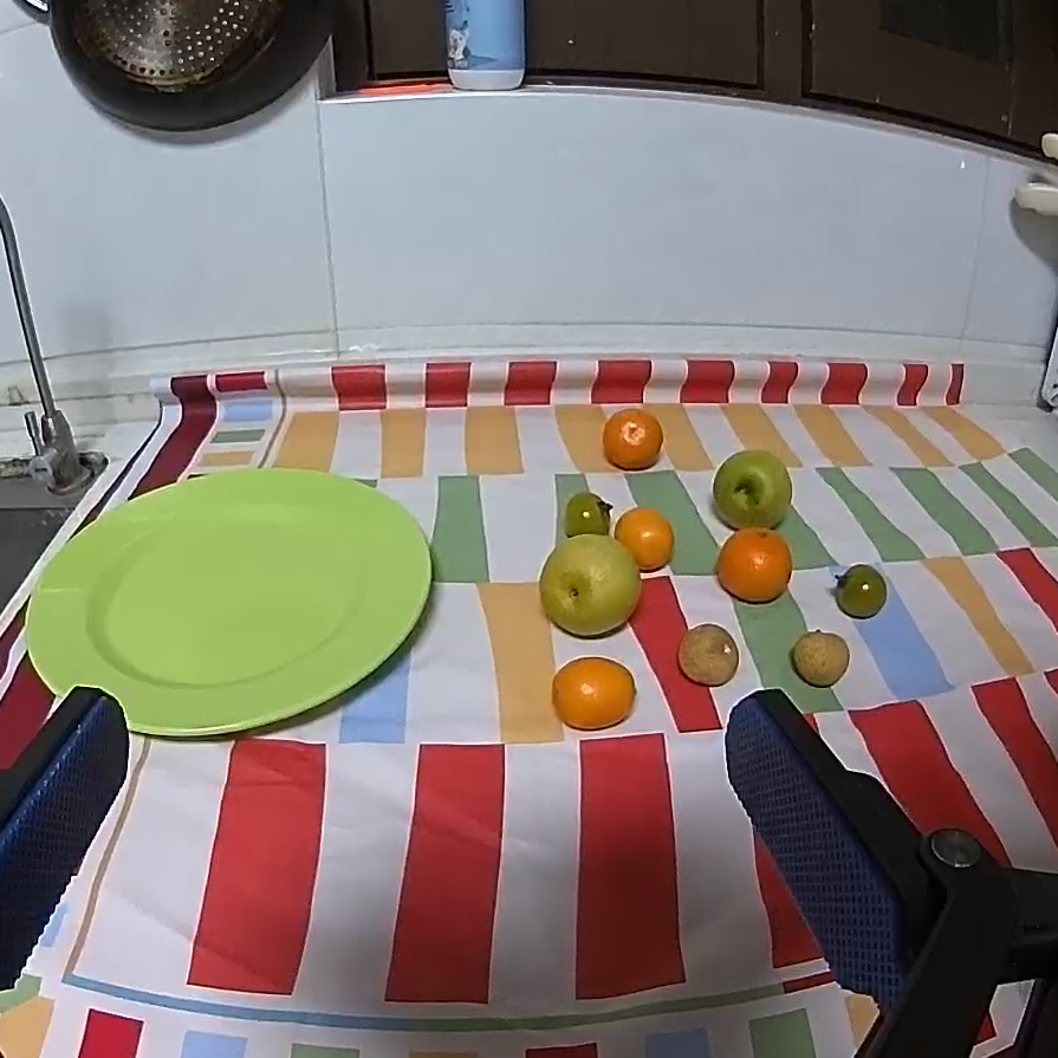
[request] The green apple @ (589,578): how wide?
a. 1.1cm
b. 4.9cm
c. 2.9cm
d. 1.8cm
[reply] b. 4.9cm
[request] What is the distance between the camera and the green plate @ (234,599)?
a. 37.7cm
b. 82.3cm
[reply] a. 37.7cm
